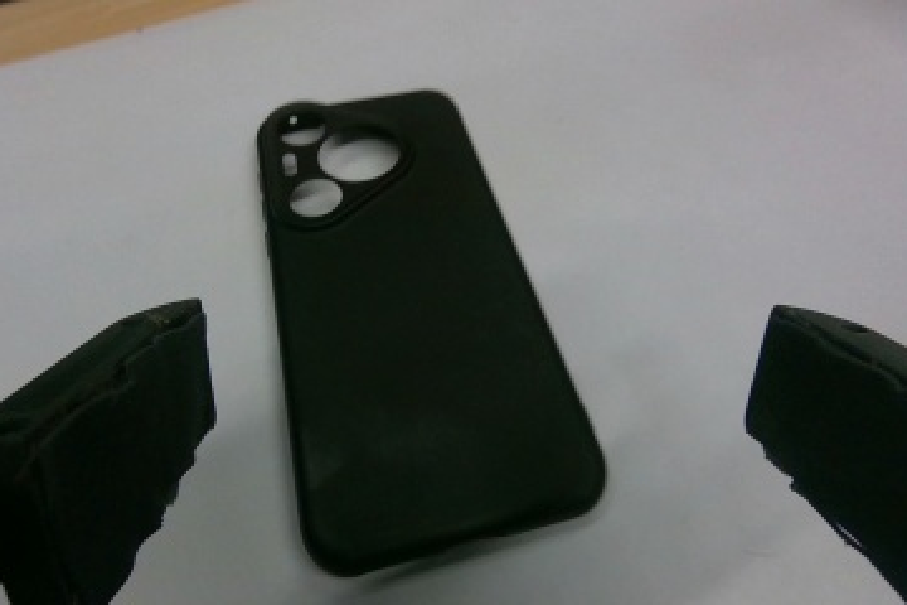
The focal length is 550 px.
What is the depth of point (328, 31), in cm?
25.1
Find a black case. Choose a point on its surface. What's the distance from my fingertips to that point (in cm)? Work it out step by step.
Where the fingertips would meet: at (474, 339), depth ≈ 11.4 cm
Black case: at (419, 313), depth ≈ 15.9 cm
Ahead = object depth − fingertip depth = 15.9 − 11.4 = 4.5 cm
Right of the fingertips ≈ -1.2 cm
Down from the fingertips ≈ -0.4 cm
Total distance = √(ahead² + right² + down²) = √(4.5² + (-1.2)² + (-0.4)²) = 4.7 cm
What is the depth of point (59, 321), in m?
0.17
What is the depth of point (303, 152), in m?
0.19
